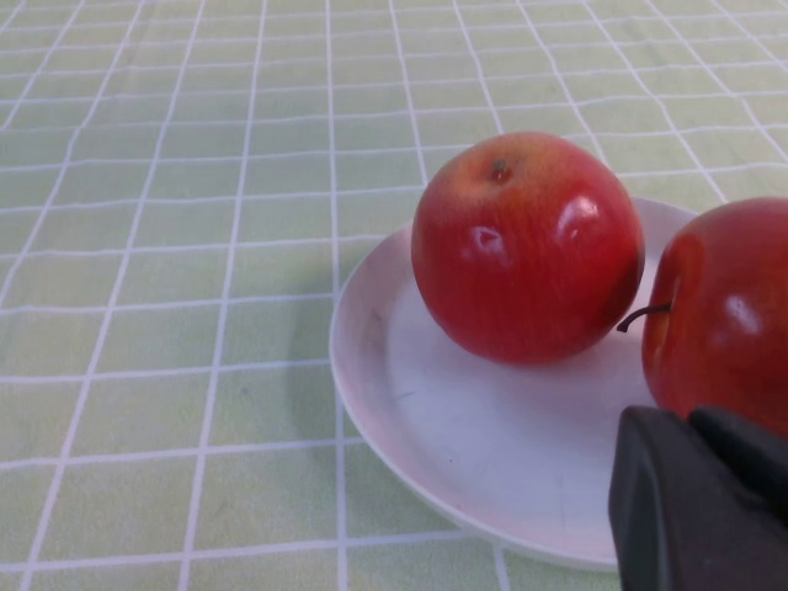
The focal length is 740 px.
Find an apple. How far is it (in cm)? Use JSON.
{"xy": [530, 251], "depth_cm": 22.7}
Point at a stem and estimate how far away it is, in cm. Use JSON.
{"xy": [635, 314], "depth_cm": 25.0}
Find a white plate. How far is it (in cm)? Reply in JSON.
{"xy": [507, 448], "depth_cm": 25.4}
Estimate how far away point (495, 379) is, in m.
0.278
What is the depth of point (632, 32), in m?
0.514
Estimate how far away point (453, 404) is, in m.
0.270
